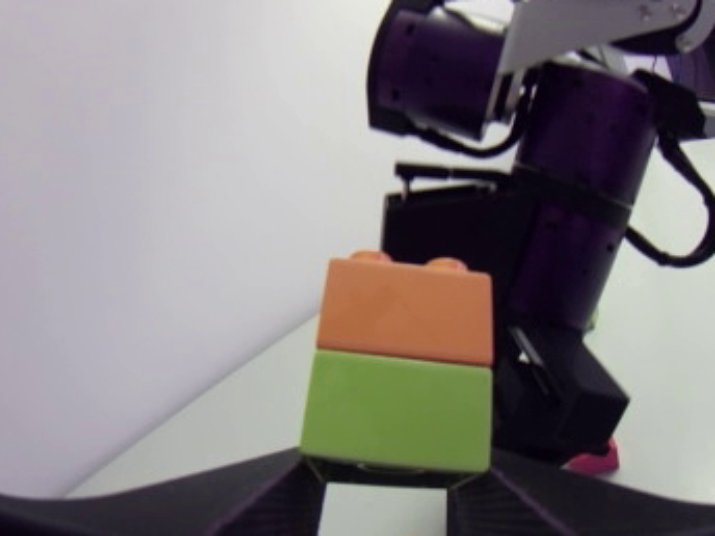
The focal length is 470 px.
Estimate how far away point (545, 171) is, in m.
0.185
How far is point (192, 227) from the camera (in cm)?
63.1
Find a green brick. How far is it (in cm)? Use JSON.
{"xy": [395, 410], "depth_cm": 8.3}
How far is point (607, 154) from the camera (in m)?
0.175
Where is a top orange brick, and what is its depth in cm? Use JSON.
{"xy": [400, 310], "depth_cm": 8.9}
